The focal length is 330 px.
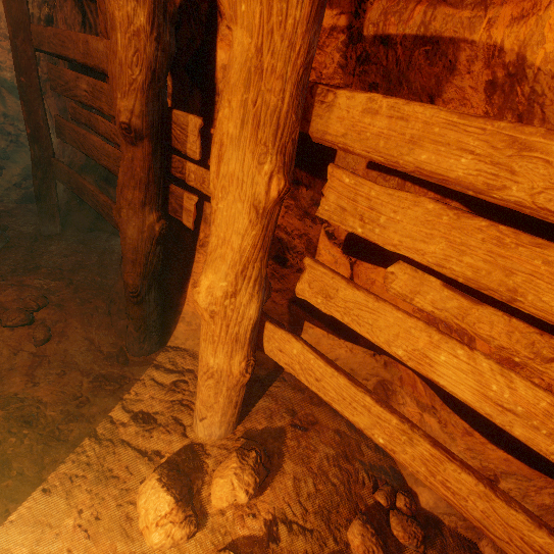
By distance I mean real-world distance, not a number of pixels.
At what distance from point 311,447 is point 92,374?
191 cm

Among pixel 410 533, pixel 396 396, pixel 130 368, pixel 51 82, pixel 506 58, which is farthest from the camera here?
pixel 51 82

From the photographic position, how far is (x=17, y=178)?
544cm

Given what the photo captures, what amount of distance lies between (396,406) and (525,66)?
225 centimetres

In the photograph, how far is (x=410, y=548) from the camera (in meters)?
2.12

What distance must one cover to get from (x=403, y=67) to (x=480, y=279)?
110 cm

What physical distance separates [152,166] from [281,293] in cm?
134

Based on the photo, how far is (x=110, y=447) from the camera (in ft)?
7.53

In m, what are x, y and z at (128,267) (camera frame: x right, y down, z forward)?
(-1.17, -0.07, 2.58)

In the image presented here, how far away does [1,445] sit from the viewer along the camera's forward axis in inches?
81.8

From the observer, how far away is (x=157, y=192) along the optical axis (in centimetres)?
235

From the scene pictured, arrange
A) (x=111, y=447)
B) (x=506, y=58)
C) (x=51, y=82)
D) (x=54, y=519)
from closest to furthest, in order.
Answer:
(x=506, y=58) < (x=54, y=519) < (x=111, y=447) < (x=51, y=82)

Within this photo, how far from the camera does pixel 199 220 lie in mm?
2851

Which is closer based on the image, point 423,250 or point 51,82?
point 423,250

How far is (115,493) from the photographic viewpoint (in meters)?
2.04

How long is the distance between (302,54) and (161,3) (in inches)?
44.7

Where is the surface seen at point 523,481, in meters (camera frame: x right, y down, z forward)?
(1.46, 1.20, 1.92)

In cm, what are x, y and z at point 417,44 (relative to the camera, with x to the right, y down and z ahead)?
(65, -108, 150)

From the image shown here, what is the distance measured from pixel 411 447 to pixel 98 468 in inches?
76.7

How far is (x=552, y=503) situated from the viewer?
1.92 meters

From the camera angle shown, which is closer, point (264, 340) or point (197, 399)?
point (264, 340)

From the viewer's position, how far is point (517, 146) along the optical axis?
103 centimetres

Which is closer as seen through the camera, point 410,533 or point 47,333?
point 410,533
